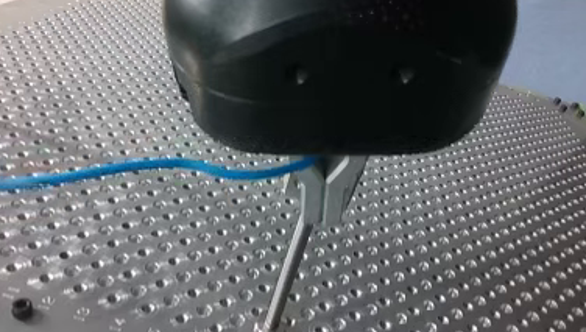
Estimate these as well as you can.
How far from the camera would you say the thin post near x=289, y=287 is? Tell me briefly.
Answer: In camera coordinates, the thin post near x=289, y=287 has a depth of 24.9 cm.
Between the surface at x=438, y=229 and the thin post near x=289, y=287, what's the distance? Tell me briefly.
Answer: The estimated distance from the thin post near x=289, y=287 to the surface at x=438, y=229 is 19.8 cm.
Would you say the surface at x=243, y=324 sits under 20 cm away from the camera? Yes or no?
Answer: No.
